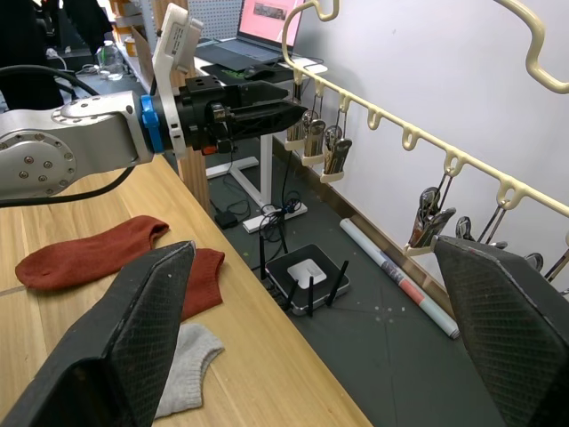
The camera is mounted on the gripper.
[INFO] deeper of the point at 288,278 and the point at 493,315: The point at 288,278
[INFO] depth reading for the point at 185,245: 97 mm
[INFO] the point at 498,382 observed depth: 75 mm
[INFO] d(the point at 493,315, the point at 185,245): 78 mm
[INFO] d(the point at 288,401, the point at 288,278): 836 mm
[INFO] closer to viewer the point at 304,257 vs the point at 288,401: The point at 288,401
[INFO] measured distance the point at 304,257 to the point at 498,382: 1189 mm
